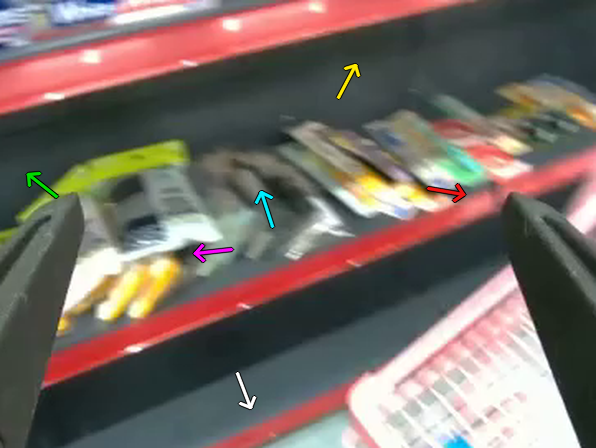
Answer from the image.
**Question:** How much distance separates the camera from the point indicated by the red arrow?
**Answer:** 98.6 centimeters

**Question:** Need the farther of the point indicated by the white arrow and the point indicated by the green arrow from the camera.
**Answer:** The point indicated by the white arrow

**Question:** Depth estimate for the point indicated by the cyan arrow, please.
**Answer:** 90.3 centimeters

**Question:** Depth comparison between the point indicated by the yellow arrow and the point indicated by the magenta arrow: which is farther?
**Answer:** The point indicated by the yellow arrow

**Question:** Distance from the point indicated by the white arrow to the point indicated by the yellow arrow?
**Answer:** 70.2 centimeters

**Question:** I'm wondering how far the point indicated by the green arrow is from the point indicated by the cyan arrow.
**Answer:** 39.1 centimeters

